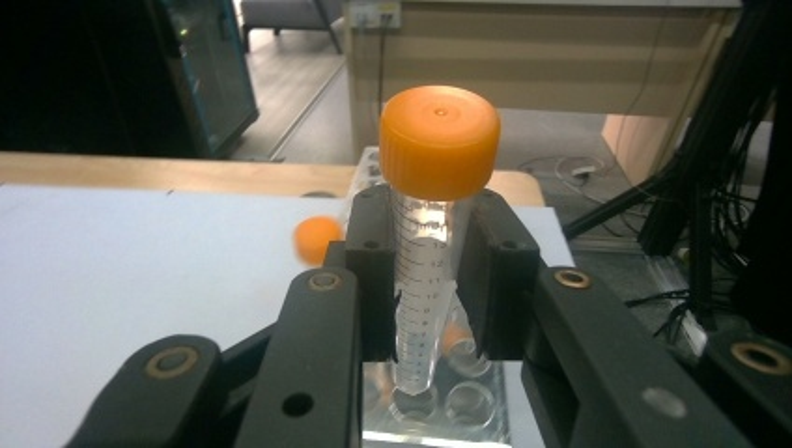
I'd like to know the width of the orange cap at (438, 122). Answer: To fit around the orange cap at (438, 122), the fingers should spread 2.1 cm.
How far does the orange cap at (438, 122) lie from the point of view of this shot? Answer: The depth of the orange cap at (438, 122) is 7.0 cm.
